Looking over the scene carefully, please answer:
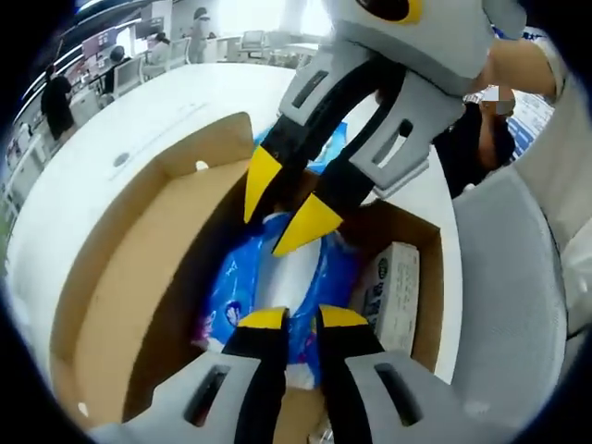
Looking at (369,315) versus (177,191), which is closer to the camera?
(369,315)

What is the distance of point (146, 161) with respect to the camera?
0.764ft

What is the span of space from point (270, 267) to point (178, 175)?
16.4 centimetres

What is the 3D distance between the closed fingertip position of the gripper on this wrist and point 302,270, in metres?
0.018

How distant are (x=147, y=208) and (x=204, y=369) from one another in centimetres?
20.4

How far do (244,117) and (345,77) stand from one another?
82 mm

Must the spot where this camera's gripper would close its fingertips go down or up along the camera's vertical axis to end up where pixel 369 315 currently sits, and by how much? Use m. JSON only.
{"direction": "down", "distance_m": 0.022}

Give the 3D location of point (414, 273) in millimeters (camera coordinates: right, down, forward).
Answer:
(86, 41, 129)

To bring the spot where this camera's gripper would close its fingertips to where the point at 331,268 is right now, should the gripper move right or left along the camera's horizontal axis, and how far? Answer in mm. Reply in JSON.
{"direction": "right", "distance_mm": 22}

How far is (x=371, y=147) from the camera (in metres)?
0.080

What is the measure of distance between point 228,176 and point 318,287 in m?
0.097

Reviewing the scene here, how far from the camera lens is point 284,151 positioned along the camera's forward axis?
0.097 metres

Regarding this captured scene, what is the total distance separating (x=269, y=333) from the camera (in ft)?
0.255

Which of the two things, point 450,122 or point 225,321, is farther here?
point 225,321

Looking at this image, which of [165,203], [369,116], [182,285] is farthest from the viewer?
[369,116]

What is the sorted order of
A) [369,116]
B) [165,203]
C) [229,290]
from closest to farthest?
[229,290] < [165,203] < [369,116]

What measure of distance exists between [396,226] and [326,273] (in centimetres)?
6.4

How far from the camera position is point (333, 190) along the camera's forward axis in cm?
8.9

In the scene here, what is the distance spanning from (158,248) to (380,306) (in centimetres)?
15.7

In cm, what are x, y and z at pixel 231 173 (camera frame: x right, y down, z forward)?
(-5.1, -3.4, 13.1)

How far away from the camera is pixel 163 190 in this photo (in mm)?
190

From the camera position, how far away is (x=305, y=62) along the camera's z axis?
1731mm

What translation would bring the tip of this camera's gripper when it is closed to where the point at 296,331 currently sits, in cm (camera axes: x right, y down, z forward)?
(-0.2, 1.9, -1.6)

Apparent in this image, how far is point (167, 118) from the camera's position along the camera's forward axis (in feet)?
1.014

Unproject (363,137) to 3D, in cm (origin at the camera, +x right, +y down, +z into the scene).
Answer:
(2.8, -3.9, 8.2)

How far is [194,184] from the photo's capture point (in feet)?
0.486

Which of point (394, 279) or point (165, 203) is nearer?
point (394, 279)
